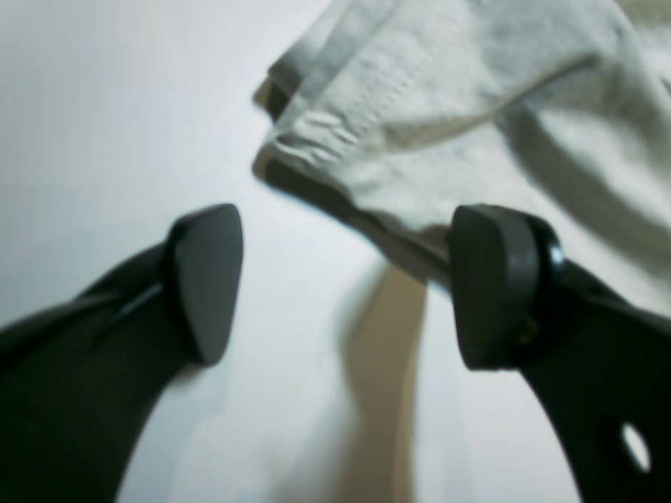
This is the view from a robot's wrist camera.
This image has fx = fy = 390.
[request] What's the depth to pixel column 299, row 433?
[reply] 128 millimeters
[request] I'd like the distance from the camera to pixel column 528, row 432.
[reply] 147 millimeters
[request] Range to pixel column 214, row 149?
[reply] 129 millimeters
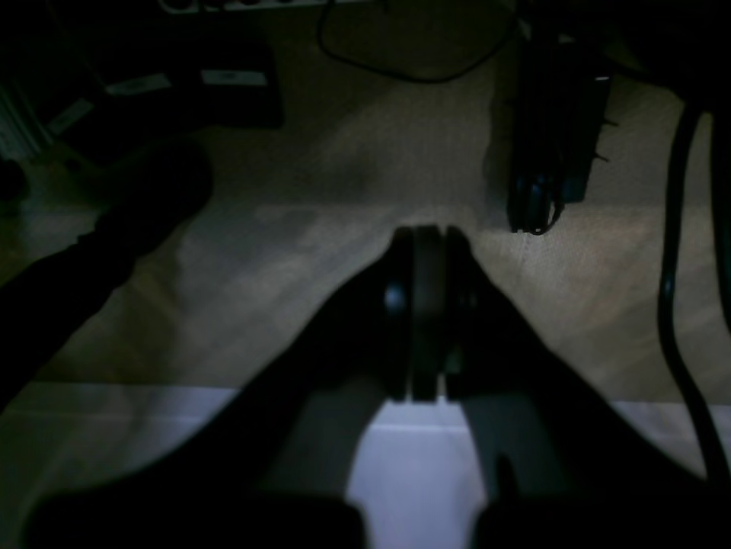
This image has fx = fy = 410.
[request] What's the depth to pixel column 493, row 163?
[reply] 691 millimeters
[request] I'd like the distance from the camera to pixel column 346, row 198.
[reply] 780 millimeters
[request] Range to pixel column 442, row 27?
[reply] 578 millimeters
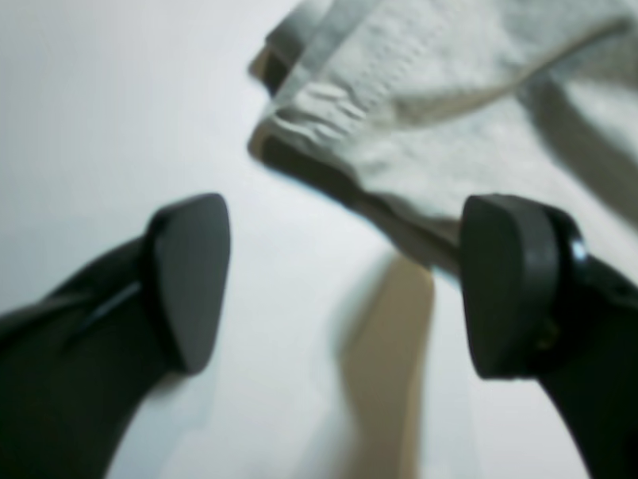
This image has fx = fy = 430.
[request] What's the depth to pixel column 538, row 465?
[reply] 141 millimeters
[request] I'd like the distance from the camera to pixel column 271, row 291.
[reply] 130 millimeters
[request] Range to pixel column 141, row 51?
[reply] 130 millimeters
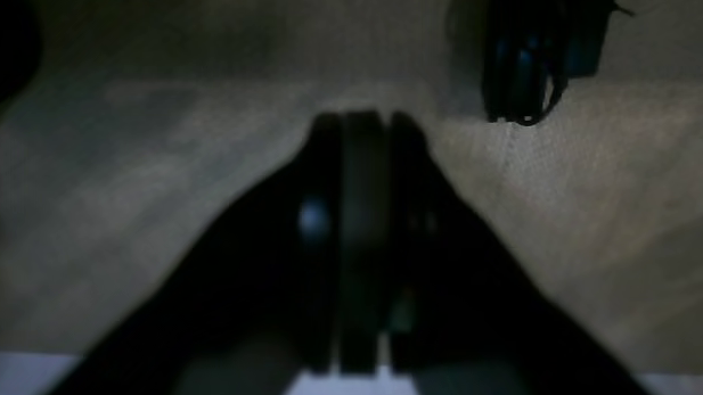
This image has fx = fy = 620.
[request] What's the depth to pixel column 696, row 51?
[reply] 740 millimeters
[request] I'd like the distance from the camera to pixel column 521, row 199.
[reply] 892 millimeters
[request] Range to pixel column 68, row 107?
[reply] 808 millimeters
